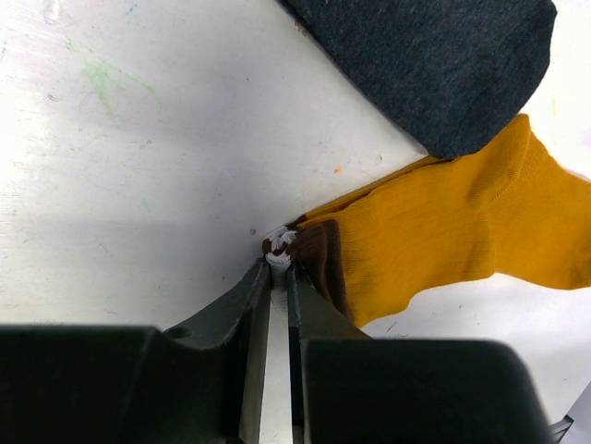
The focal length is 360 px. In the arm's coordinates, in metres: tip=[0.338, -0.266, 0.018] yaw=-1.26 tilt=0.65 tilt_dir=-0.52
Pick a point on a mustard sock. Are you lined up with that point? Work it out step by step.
Mustard sock: at (443, 230)
Spot straight below the gripper: (279, 267)
Gap right in the picture ≈ 0.095 m
Gap up in the picture ≈ -0.005 m (as if seen from straight overhead; perspective puts the point's pixel above the landing spot)
Picture right, in the arm's axes = (cos(yaw), sin(yaw)) = (cos(-1.26), sin(-1.26)) = (0.306, -0.952)
Picture up, in the arm's axes = (-sin(yaw), cos(yaw)) = (0.952, 0.306)
Move = gap right × picture right + gap up × picture up = 0.095 × (0.306, -0.952) + (-0.005) × (0.952, 0.306) = (0.024, -0.092) m
Target = tip + move = (0.338, -0.266) + (0.024, -0.092) = (0.362, -0.358) m
Length of the move = √(0.024² + (-0.092)²) = 0.095 m
Lined up (within 0.02 m)? 0.095 ≥ 0.02, so no
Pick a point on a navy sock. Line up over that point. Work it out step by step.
Navy sock: at (443, 66)
Spot straight below the gripper: (279, 267)
Gap right in the picture ≈ 0.073 m
Gap up in the picture ≈ 0.075 m
Picture right, in the arm's axes = (cos(yaw), sin(yaw)) = (cos(-1.26), sin(-1.26)) = (0.306, -0.952)
Picture up, in the arm's axes = (-sin(yaw), cos(yaw)) = (0.952, 0.306)
Move = gap right × picture right + gap up × picture up = 0.073 × (0.306, -0.952) + 0.075 × (0.952, 0.306) = (0.094, -0.047) m
Target = tip + move = (0.338, -0.266) + (0.094, -0.047) = (0.432, -0.313) m
Length of the move = √(0.094² + (-0.047)²) = 0.105 m
Lined up before the move (within 0.02 m)? 0.105 ≥ 0.02, so no
